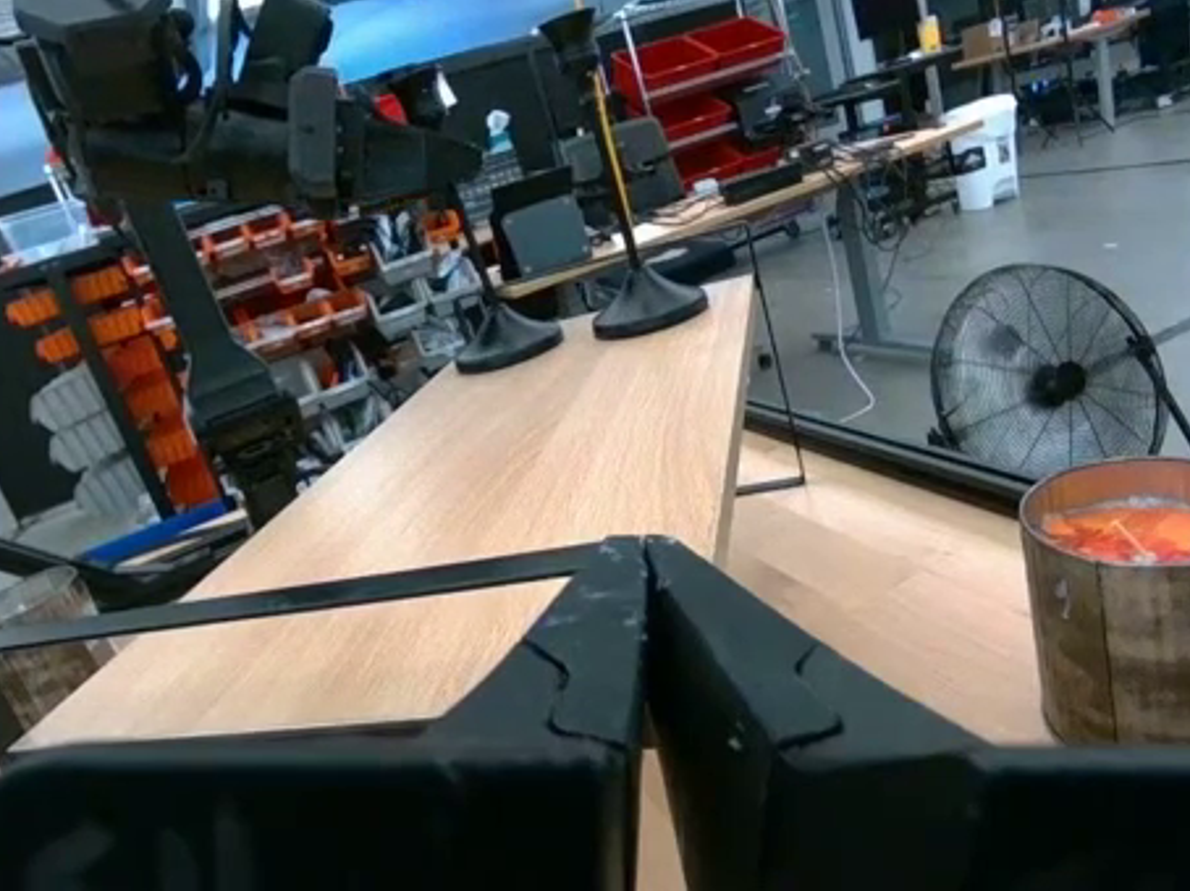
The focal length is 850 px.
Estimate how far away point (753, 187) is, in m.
2.572
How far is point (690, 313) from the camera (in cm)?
48.5
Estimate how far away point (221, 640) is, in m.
0.276
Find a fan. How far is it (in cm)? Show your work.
Position in the image: (1052, 394)
Edge pixels: (932, 383), (1155, 353)
Span in pixels = √((1155 − 932)² + (383 − 353)²) = 225 px
True span ≈ 45.8 cm
Depth = focal length × true span / span in pixels = 850 × 45.8 / 225 = 173.0 cm
